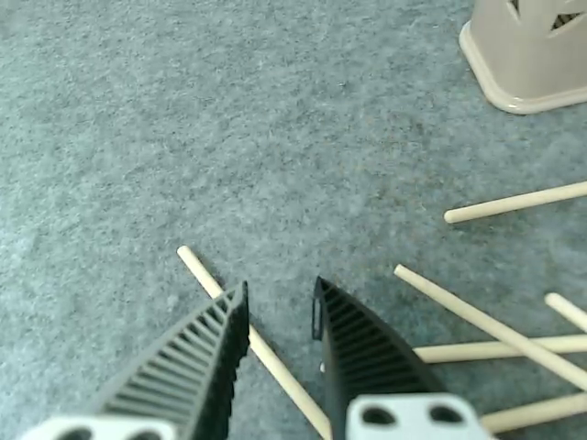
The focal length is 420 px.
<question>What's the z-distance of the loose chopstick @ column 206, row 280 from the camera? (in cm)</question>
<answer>The loose chopstick @ column 206, row 280 sits about 16.2 cm away.</answer>
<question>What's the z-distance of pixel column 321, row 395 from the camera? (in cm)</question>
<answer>Pixel column 321, row 395 sits about 14.4 cm away.</answer>
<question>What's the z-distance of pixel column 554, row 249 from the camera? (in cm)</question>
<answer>Pixel column 554, row 249 sits about 15.3 cm away.</answer>
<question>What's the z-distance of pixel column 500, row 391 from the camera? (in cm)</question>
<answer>Pixel column 500, row 391 sits about 13.9 cm away.</answer>
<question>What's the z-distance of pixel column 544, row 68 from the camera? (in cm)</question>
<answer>Pixel column 544, row 68 sits about 16.1 cm away.</answer>
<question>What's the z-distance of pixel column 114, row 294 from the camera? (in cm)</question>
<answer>Pixel column 114, row 294 sits about 16.6 cm away.</answer>
